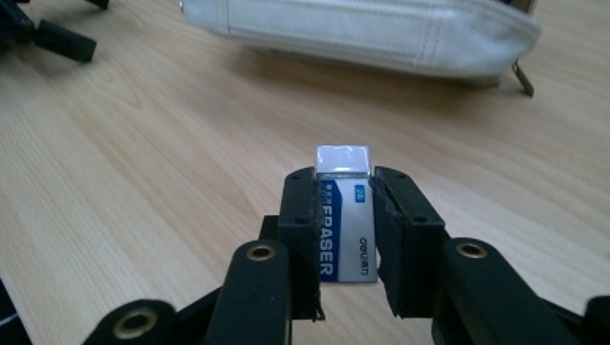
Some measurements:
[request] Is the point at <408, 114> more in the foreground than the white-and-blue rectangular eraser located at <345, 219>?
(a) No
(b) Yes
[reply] a
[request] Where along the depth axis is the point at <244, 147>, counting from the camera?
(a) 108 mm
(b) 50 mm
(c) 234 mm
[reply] c
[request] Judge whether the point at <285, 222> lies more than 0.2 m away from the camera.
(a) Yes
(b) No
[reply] b
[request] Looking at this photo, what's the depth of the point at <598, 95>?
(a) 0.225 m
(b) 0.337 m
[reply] a
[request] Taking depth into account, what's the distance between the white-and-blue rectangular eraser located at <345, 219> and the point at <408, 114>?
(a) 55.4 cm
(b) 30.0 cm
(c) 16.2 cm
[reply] c
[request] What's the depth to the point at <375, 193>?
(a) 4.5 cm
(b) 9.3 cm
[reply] b
